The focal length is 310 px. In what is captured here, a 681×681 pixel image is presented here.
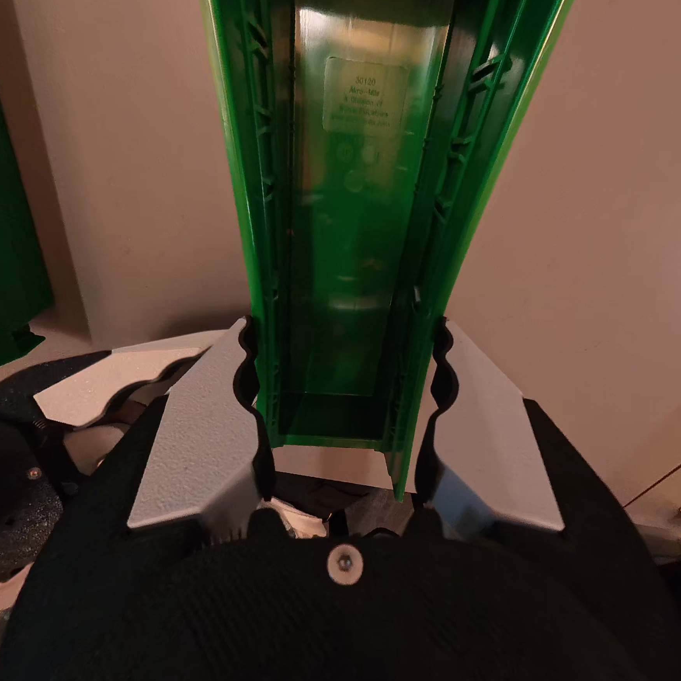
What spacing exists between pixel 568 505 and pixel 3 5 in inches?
13.32

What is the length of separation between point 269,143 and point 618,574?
0.530ft

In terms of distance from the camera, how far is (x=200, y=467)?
0.225 feet

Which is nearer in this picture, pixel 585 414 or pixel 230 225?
pixel 230 225

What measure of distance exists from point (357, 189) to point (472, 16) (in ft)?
0.259

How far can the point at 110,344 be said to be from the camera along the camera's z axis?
29.7 centimetres

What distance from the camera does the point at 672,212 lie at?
234 mm

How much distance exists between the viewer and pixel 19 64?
19.2cm

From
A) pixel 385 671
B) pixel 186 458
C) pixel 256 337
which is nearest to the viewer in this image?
pixel 385 671

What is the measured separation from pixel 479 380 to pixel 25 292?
32.0cm

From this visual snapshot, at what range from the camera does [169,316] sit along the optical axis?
0.282m

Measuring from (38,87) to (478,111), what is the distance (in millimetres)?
260

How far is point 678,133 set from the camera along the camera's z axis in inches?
8.19

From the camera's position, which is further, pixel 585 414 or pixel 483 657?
pixel 585 414

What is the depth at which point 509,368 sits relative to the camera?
31.2 cm

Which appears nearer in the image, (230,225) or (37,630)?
(37,630)

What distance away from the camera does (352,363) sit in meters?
0.228

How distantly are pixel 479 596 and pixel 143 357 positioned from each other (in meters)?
0.177

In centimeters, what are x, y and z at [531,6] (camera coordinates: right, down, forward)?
(5.6, -9.8, 9.3)

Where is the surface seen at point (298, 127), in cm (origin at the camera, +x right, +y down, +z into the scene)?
(-2.2, -10.8, 16.1)

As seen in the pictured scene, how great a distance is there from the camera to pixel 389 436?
0.209 m

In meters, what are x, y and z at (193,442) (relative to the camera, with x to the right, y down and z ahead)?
(-0.035, 0.024, 0.074)

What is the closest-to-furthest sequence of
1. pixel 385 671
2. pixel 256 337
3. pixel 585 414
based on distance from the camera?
pixel 385 671, pixel 256 337, pixel 585 414
